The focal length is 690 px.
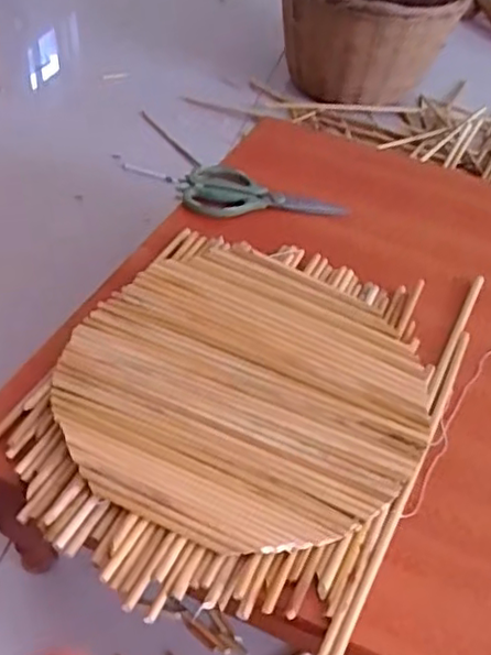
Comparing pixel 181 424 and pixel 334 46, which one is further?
pixel 334 46

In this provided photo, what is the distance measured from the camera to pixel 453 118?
1637mm

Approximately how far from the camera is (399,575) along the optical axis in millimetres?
553

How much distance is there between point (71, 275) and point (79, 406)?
0.62 meters

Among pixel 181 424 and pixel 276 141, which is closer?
pixel 181 424

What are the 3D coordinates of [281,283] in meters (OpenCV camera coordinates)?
(0.039, -0.048, 0.769)

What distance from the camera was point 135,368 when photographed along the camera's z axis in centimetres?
66.3

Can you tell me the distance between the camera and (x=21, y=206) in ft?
4.26

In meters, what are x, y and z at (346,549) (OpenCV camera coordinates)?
(0.082, 0.180, 0.550)

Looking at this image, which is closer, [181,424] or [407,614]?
[407,614]

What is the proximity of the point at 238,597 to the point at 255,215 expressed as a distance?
51.8cm

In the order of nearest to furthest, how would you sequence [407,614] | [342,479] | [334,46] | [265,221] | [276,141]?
[407,614], [342,479], [265,221], [276,141], [334,46]

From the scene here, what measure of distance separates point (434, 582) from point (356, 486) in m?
0.10

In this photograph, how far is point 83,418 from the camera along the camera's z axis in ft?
2.01

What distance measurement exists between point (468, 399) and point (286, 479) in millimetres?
222

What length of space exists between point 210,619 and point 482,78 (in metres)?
1.62

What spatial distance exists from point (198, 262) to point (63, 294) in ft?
1.53

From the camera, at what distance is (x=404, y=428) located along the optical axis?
24.92 inches

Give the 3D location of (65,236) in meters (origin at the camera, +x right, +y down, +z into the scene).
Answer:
(-0.327, -0.164, 1.279)

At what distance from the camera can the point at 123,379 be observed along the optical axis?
653 millimetres

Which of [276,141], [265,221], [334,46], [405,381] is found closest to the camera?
[405,381]

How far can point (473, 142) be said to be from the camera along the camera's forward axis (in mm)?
1553

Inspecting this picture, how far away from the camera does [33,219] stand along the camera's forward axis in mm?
1283
